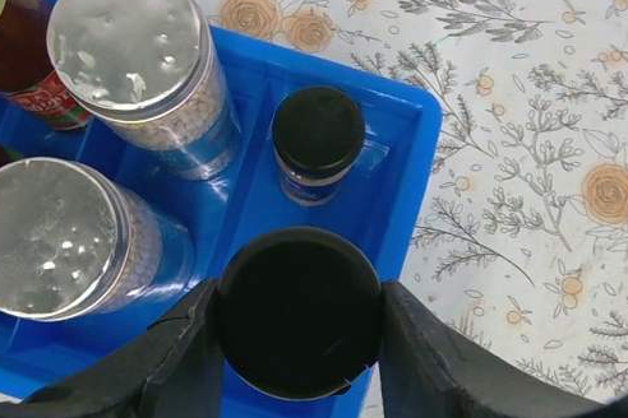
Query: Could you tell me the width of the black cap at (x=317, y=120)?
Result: 4.0cm
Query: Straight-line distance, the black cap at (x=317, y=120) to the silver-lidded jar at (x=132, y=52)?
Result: 8.3cm
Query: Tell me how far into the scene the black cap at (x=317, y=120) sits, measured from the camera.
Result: 24.3cm
